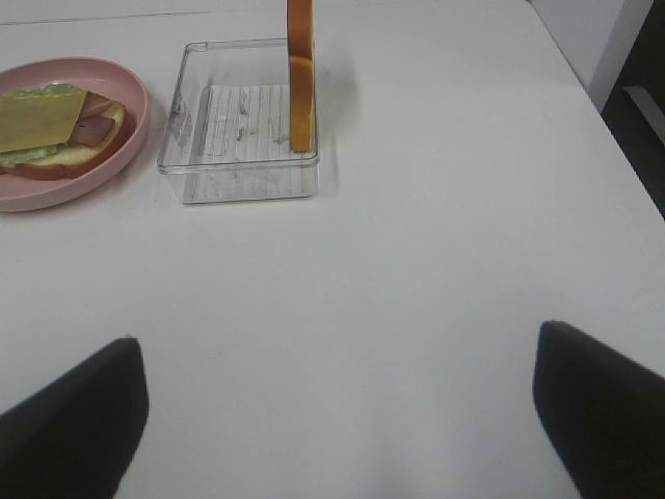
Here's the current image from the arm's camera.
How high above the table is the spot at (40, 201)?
1.9 cm

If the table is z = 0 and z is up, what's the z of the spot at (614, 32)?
6.2 cm

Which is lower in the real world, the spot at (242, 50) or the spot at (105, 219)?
the spot at (105, 219)

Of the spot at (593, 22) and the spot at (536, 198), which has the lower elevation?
the spot at (536, 198)

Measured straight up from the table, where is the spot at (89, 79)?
1.5 cm

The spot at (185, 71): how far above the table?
4.4 cm

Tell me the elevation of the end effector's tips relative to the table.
21.7 cm

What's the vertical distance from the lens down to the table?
32.9 cm

